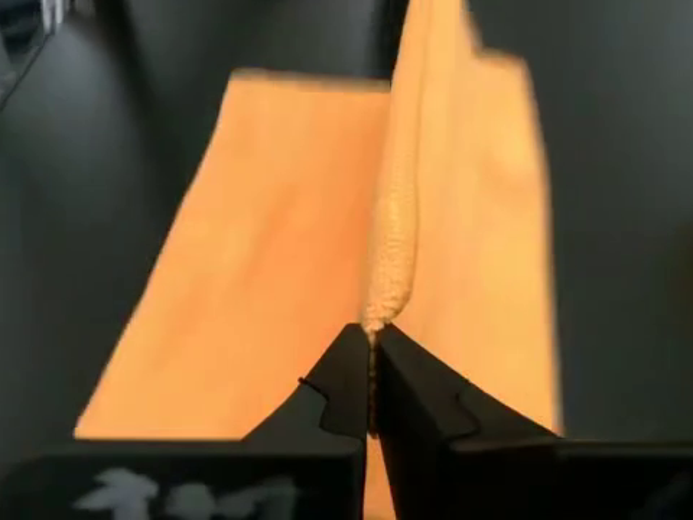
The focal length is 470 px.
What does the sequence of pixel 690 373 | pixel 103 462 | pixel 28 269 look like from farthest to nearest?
1. pixel 28 269
2. pixel 690 373
3. pixel 103 462

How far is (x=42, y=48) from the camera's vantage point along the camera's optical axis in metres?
0.413

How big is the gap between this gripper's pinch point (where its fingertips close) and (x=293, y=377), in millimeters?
136

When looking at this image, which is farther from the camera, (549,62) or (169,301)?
(549,62)

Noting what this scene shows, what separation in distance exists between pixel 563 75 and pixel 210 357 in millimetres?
346

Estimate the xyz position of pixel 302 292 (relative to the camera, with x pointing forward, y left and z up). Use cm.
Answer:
(26.4, 2.5, -1.8)

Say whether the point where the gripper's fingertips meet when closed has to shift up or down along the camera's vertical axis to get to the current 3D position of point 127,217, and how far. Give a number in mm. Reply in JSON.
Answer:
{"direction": "up", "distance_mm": 47}

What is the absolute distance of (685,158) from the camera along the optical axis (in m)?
0.328

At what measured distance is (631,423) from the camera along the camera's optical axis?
22.6cm

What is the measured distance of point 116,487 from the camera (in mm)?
35

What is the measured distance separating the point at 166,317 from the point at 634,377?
0.245 metres

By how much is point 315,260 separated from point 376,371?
19.0 centimetres

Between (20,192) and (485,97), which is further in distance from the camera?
(485,97)

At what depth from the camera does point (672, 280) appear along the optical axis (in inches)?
10.70

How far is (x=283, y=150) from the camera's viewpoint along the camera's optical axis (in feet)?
1.085

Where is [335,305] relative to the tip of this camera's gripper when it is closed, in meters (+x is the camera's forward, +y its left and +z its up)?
(0.149, 0.011, -0.006)

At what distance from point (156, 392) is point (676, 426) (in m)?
0.251

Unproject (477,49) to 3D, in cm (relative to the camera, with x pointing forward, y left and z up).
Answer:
(40.3, -11.0, 17.9)

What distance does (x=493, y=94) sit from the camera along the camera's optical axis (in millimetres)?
361

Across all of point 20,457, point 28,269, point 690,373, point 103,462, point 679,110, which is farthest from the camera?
point 679,110

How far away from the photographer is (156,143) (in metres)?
0.337

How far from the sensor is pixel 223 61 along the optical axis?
1.302ft

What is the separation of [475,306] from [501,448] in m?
0.216

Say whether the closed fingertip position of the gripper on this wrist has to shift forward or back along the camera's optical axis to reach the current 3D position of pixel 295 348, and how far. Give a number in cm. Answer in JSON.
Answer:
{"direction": "forward", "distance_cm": 13.4}

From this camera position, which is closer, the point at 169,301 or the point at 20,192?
the point at 169,301

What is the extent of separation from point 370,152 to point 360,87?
77 mm

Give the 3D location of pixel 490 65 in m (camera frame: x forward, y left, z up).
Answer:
(0.384, -0.116, 0.157)
